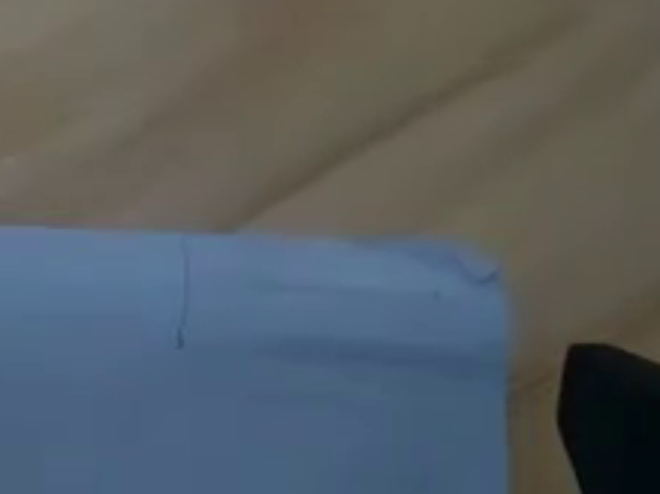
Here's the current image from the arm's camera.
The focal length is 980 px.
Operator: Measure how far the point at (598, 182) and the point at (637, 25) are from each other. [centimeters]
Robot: Looks like 2.7 centimeters.
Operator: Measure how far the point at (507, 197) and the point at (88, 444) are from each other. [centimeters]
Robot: Looks like 6.9 centimeters.
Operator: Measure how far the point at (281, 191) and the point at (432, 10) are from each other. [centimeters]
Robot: Looks like 3.7 centimeters.
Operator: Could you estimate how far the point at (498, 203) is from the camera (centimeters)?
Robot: 14.6 centimeters.
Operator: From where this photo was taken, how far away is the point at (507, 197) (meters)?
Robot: Somewhere near 0.146 meters.
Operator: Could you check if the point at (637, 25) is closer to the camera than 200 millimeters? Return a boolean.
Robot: True
